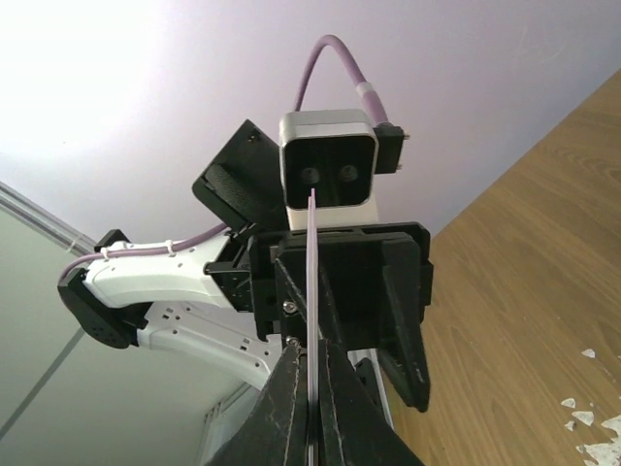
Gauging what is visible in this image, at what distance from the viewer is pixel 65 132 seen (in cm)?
65.0

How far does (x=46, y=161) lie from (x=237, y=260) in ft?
1.838

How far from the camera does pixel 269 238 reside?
0.207 metres

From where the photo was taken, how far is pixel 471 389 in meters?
0.439

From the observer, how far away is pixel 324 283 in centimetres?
17.0

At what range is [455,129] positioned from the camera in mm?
658

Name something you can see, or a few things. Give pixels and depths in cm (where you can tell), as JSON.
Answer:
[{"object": "credit card", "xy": [311, 252]}, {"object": "wooden tabletop", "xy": [524, 272], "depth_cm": 48.3}]

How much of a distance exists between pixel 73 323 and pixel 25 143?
1.392 ft

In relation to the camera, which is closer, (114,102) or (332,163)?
(332,163)

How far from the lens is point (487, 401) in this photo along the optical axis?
16.30 inches

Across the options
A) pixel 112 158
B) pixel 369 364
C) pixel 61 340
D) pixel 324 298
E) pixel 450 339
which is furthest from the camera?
pixel 61 340

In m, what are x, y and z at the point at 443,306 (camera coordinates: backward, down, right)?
(-0.564, 0.107, 0.196)

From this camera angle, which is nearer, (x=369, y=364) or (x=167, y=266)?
(x=167, y=266)

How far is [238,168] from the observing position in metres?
0.255

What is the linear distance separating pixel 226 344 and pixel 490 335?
32.6cm

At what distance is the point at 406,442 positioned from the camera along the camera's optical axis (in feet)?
1.524

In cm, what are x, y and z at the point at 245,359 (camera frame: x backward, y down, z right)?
(-46.9, 15.5, -8.3)

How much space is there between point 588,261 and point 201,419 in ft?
3.191
